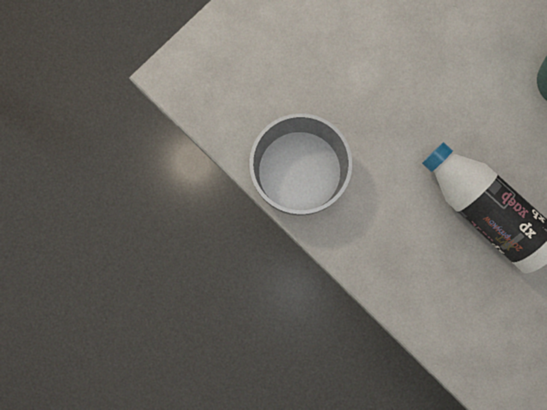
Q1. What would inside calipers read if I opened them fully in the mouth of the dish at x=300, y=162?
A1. 9.4 centimeters.

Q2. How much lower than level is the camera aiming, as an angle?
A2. 82°.

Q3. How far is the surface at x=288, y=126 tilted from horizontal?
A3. 84°.

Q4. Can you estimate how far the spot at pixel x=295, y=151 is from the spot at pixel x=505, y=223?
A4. 21.8 centimeters.

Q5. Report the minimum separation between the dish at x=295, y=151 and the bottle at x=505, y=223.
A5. 7.3 centimeters.

